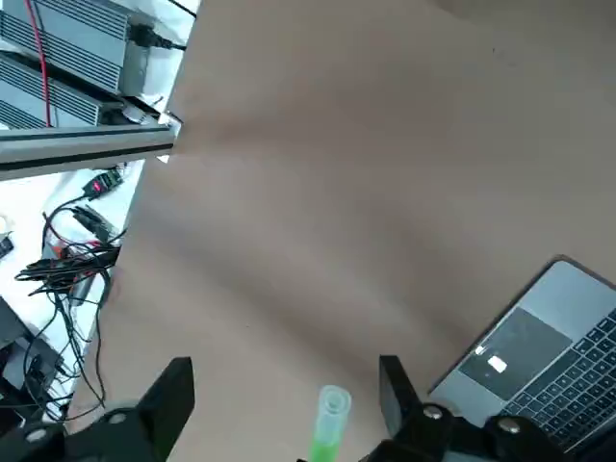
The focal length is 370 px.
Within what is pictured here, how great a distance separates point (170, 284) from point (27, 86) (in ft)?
1.383

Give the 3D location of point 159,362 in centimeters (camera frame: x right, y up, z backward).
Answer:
(-32.2, -27.9, -79.6)

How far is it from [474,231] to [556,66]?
0.709 ft

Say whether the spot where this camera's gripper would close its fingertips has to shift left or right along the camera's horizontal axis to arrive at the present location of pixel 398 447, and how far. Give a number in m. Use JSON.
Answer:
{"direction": "right", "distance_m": 0.028}

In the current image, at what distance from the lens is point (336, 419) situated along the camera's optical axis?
0.156m

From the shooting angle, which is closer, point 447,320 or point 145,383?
point 447,320

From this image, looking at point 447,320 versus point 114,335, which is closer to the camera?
point 447,320

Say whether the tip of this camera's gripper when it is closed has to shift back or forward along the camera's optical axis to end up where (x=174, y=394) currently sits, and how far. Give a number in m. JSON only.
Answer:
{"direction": "back", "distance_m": 0.031}

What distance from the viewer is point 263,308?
0.666 meters

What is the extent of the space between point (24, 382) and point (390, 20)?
1182 mm

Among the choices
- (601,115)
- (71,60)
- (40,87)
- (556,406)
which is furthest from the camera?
(40,87)

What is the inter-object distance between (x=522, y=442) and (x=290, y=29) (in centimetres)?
54.1

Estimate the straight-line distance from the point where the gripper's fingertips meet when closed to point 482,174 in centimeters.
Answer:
42.7

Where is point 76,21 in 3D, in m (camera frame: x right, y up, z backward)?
(-0.353, 0.320, -0.561)

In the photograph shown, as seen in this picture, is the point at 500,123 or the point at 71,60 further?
the point at 71,60

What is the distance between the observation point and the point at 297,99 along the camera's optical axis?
53.5 cm

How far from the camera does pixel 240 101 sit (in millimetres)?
564

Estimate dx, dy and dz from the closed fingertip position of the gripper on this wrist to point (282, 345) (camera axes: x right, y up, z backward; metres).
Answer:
(-0.040, -0.150, -0.521)

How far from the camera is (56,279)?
76.6 centimetres

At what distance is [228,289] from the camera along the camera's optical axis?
677mm

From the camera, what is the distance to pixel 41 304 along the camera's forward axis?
2.875 ft

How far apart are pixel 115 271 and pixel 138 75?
39.1cm

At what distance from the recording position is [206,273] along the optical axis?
68.3 cm

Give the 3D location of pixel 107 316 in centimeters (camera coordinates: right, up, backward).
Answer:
(-44.0, -18.2, -80.6)

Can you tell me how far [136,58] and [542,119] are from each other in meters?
0.577

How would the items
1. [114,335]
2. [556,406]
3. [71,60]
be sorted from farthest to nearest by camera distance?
[114,335] → [71,60] → [556,406]

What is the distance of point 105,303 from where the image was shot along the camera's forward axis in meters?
0.797
